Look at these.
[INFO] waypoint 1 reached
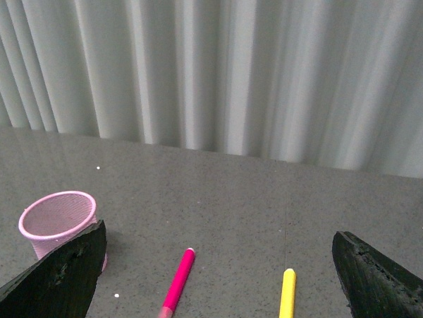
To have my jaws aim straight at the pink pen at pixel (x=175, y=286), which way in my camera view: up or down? down
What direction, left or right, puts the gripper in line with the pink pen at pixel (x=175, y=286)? left
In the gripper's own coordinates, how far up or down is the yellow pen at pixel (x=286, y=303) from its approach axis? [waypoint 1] down by 231 mm
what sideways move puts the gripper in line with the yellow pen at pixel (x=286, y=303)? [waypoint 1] right by 98 mm
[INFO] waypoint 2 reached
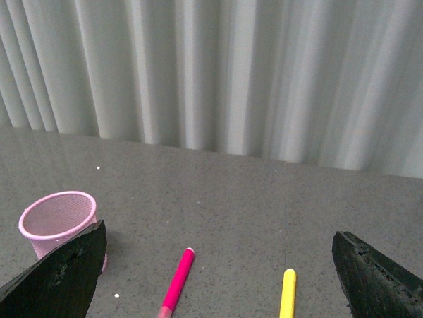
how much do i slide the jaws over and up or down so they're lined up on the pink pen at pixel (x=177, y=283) left by 34 mm, down by 231 mm
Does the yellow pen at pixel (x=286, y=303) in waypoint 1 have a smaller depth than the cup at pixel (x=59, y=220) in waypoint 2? yep
